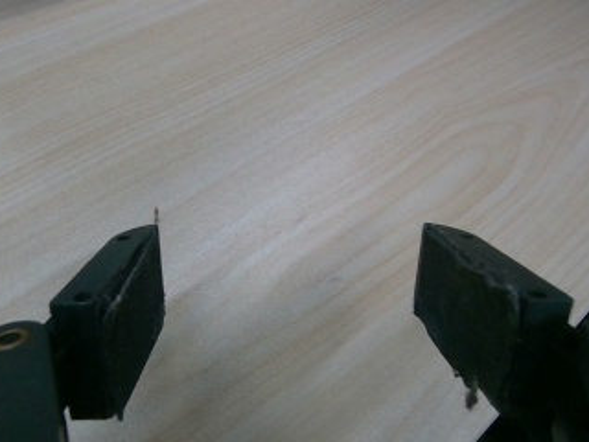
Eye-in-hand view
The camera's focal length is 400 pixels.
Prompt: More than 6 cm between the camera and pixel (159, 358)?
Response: Yes.

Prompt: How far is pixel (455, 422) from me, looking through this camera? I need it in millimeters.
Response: About 117 mm.

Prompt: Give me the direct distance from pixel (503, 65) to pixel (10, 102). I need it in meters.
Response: About 0.209 m.

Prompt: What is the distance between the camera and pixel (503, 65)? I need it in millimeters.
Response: About 192 mm.

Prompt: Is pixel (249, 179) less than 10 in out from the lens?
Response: Yes.

